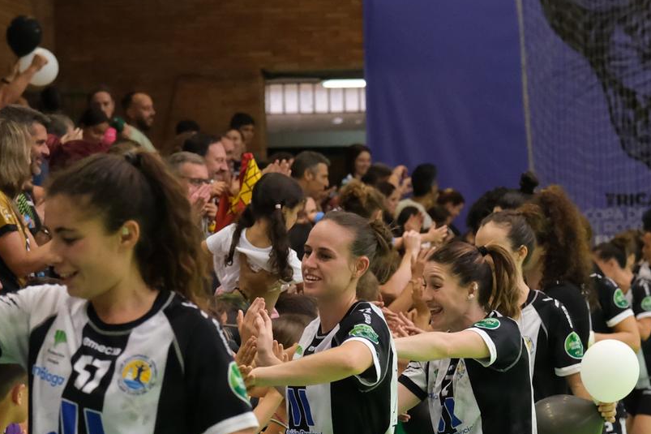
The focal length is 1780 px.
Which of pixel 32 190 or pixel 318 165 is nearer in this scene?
pixel 32 190

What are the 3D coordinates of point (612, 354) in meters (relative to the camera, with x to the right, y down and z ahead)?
(1.16, 0.55, 7.31)

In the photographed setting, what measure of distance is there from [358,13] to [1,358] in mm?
18209

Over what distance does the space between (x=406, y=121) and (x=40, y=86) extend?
12.4 ft

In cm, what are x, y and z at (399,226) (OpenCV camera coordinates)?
(47, 6, 1147)

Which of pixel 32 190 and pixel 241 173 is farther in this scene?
pixel 241 173

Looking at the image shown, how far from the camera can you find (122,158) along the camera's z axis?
369 centimetres

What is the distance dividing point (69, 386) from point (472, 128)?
14803 mm

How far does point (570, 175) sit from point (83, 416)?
14990 mm

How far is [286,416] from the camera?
6546mm

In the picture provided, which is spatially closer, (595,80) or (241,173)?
(241,173)

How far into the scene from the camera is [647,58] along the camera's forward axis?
1820 centimetres

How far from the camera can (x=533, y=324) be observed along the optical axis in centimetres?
678

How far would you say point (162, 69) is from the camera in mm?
21865

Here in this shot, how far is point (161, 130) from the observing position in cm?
2163

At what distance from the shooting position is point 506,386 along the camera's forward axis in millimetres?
6287

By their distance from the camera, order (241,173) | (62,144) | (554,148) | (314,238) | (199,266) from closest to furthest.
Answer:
(199,266) < (314,238) < (62,144) < (241,173) < (554,148)

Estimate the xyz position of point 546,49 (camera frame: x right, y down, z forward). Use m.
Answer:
(2.25, -1.71, 18.30)

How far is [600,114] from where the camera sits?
18248 millimetres

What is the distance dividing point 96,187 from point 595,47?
49.5ft

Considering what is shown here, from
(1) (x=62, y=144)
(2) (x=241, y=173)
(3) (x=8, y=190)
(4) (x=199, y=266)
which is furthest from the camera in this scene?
(2) (x=241, y=173)

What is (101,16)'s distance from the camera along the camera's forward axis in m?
21.9

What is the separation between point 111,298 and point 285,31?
18299mm
